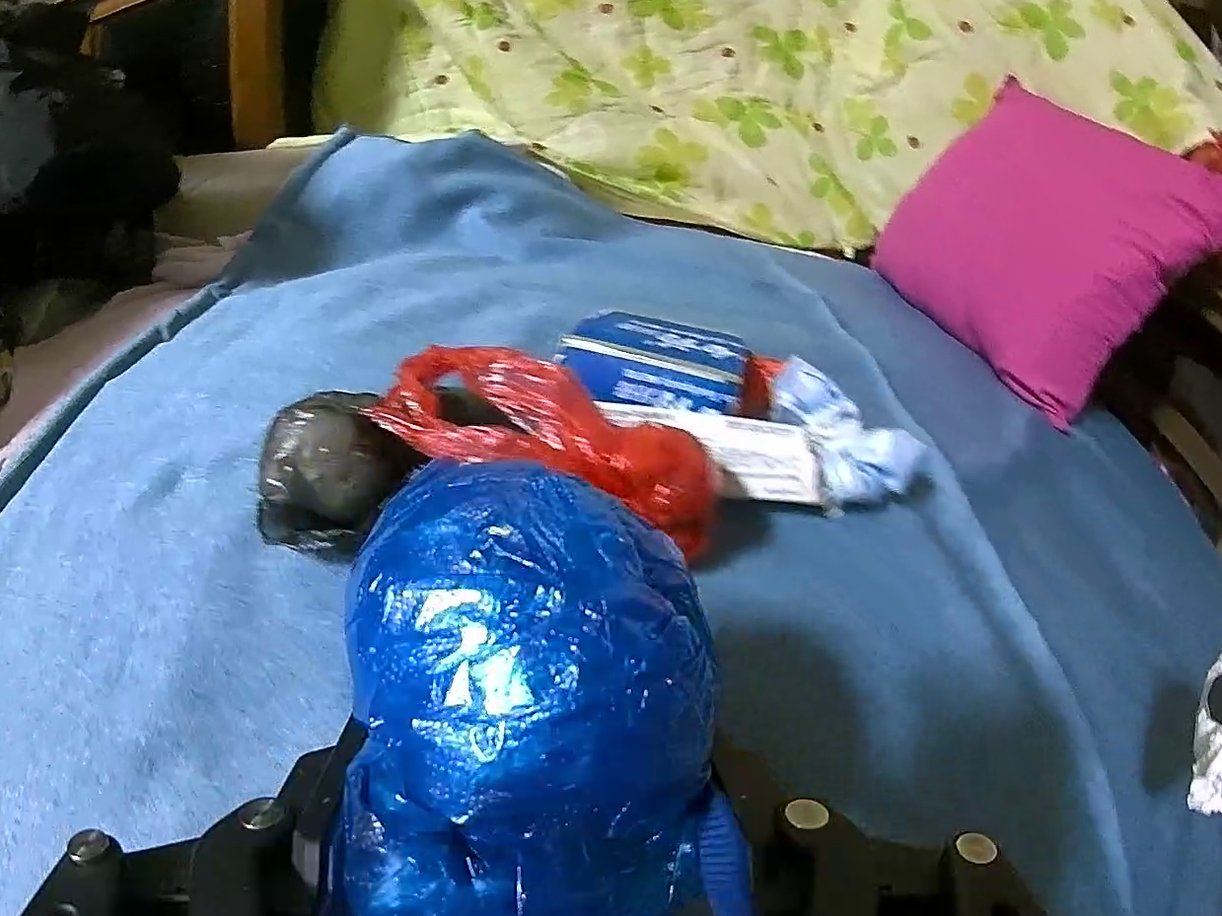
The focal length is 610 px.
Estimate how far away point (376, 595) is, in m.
0.090
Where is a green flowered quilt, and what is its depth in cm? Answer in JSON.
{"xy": [754, 51], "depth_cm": 64.7}
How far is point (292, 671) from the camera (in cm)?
18.2
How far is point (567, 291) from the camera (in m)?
0.417
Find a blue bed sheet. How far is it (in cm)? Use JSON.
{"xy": [990, 652], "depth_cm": 19.3}
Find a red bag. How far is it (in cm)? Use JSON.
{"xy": [656, 469], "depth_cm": 18.9}
